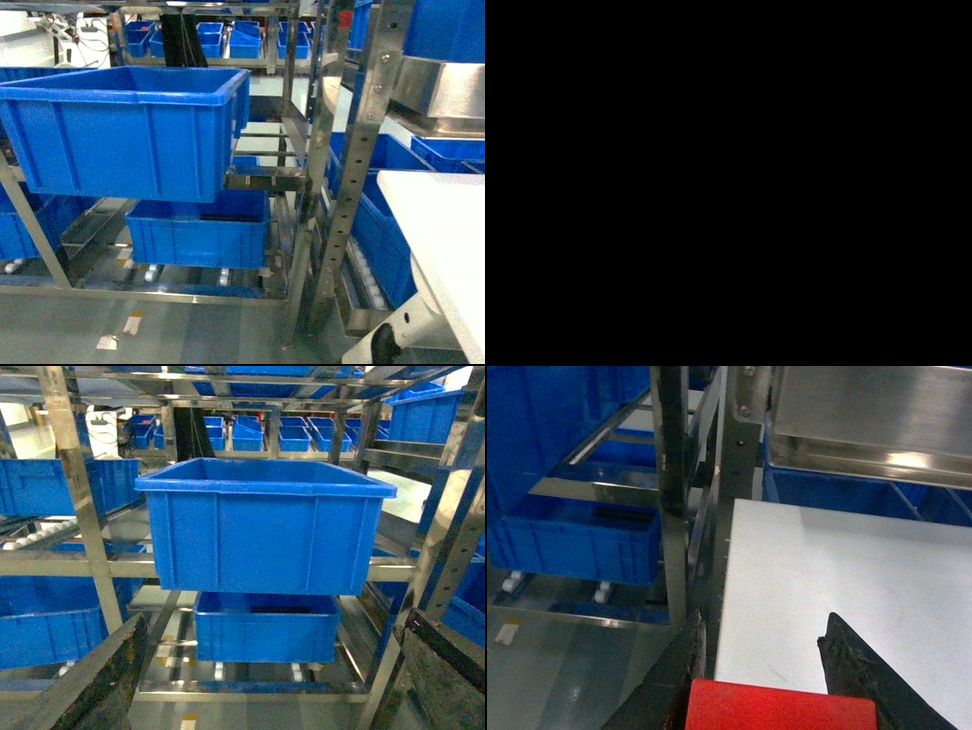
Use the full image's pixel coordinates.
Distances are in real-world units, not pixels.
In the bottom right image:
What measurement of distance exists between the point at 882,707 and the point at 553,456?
0.55 m

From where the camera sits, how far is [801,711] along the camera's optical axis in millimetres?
65

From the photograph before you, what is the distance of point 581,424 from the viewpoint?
0.59 m

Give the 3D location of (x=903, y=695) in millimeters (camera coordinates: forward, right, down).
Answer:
(67, 33, 28)

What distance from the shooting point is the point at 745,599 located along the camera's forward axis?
32.7 centimetres

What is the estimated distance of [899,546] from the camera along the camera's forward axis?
39.0cm

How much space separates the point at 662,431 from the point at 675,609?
0.43 m

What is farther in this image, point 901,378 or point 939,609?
point 939,609

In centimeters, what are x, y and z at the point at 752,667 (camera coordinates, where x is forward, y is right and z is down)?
(28.4, 1.9, 9.5)

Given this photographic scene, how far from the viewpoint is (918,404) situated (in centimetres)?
27.5

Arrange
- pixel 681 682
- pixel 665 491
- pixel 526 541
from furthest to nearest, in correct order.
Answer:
pixel 526 541
pixel 665 491
pixel 681 682

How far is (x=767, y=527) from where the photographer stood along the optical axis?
39.2cm

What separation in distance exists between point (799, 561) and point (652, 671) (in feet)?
1.00

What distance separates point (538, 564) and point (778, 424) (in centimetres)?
79.5

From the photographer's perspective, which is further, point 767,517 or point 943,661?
point 767,517

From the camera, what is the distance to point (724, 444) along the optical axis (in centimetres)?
47.2

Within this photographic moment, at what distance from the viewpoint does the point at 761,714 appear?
6.4cm
